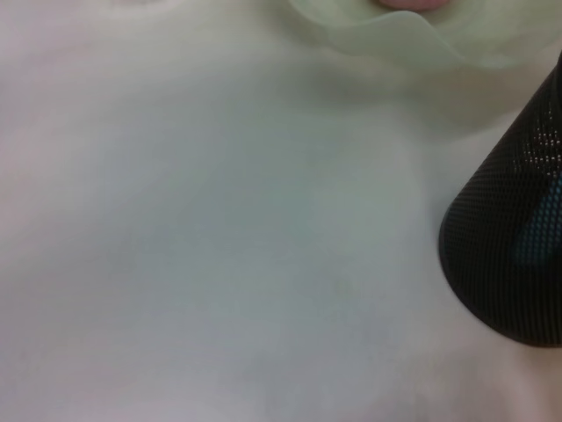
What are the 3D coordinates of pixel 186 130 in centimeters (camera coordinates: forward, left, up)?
(25.5, 4.8, 3.9)

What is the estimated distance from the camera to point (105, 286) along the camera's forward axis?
0.217m

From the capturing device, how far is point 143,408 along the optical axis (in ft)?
0.647

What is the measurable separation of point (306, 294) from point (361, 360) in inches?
1.34

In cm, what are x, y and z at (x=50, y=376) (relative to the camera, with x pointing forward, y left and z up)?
(20.1, 8.8, -6.1)

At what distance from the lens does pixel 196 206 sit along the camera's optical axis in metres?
0.237

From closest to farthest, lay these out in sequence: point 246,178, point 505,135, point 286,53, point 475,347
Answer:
point 505,135 < point 475,347 < point 246,178 < point 286,53

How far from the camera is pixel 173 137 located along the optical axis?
0.830 feet

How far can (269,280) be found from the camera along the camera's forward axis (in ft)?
0.732

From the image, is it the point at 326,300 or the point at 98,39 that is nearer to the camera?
the point at 326,300

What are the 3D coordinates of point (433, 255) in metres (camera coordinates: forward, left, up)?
(0.233, -0.064, -0.019)

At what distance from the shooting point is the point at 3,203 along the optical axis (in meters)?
0.232

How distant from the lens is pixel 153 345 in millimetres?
208

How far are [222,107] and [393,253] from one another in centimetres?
10.9

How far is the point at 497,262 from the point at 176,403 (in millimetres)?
128

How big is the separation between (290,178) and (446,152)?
0.078m

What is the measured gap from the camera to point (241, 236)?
0.232 m

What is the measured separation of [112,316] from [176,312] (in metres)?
0.025

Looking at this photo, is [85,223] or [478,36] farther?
[478,36]

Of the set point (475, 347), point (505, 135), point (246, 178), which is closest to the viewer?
point (505, 135)

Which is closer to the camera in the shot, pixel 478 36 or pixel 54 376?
pixel 54 376

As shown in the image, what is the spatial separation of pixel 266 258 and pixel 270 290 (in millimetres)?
14

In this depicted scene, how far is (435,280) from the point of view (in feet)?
0.747
